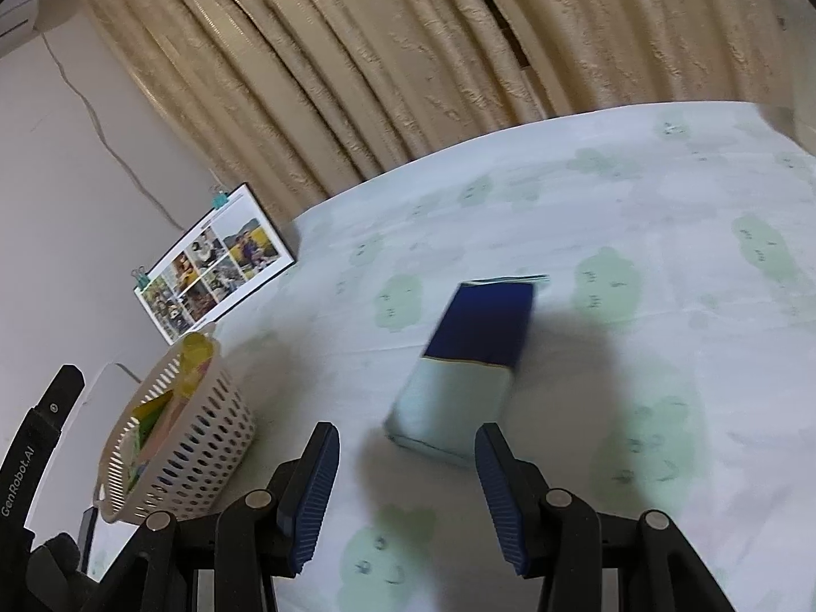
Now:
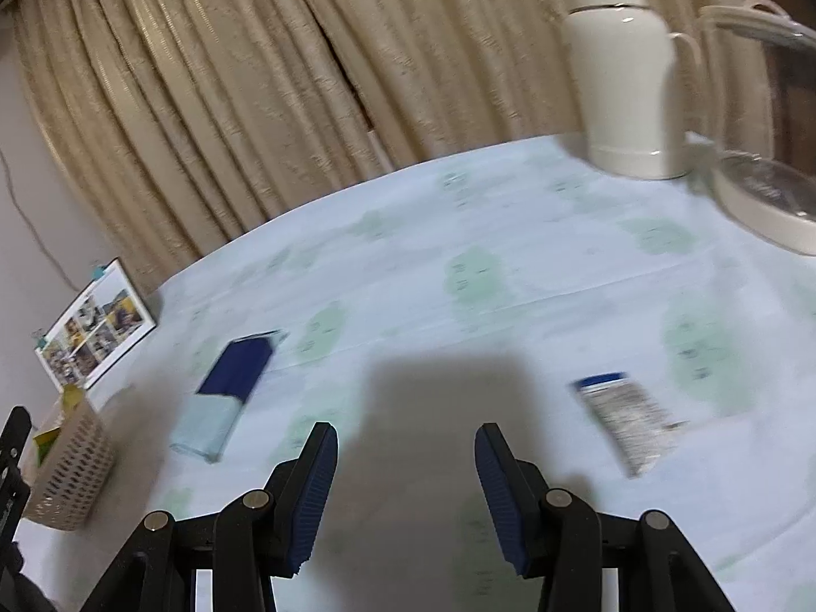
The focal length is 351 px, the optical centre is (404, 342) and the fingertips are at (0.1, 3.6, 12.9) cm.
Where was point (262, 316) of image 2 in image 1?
[489, 255]
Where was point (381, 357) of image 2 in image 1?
[713, 332]
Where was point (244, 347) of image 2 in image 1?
[494, 293]
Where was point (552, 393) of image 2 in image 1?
out of view
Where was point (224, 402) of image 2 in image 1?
[494, 374]
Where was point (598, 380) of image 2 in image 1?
out of view
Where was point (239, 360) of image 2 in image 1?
[493, 312]
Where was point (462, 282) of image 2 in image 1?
[758, 253]
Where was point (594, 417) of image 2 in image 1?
out of view
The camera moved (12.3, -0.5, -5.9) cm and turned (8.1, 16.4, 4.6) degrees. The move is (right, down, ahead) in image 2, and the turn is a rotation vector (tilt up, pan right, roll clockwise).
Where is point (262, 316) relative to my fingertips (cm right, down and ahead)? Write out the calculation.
Match in image 1: (489, 255)
Lens distortion: too large to triangulate
Depth: about 32.6 cm
Right of the camera: about -14.0 cm
Down from the camera: about -2.5 cm
Offset = (right, down, depth) - fingertips = (-14.0, -2.5, 32.6) - (0.1, 3.6, 12.9) = (-14.1, -6.1, 19.7) cm
Would the fingertips close on that exact spot? no
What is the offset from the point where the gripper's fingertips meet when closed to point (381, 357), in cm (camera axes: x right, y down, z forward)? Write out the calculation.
Match in image 1: (713, 332)
Lens distortion: too large to triangulate
Depth: about 21.7 cm
Right of the camera = (x - centre x) * depth / focal length = (381 - 404) * 21.7 / 351 = -1.4 cm
Down from the camera = (y - centre y) * depth / focal length = (357 - 342) * 21.7 / 351 = 0.9 cm
Offset = (right, down, depth) - fingertips = (-1.4, 0.9, 21.7) - (0.1, 3.6, 12.9) = (-1.5, -2.7, 8.8) cm
Would the fingertips close on that exact spot? no
